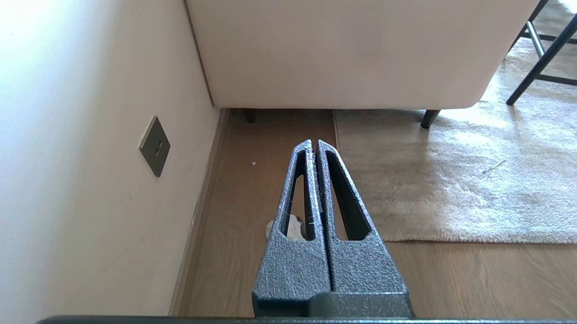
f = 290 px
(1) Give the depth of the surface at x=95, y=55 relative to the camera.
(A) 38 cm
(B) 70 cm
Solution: A
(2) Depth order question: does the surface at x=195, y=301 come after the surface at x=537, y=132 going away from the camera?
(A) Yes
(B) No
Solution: B
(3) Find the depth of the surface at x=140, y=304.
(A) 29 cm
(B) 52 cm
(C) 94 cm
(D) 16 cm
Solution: B
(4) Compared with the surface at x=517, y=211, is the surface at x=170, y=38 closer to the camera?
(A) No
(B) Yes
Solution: B
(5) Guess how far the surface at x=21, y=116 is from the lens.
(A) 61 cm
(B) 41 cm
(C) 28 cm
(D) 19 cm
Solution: C
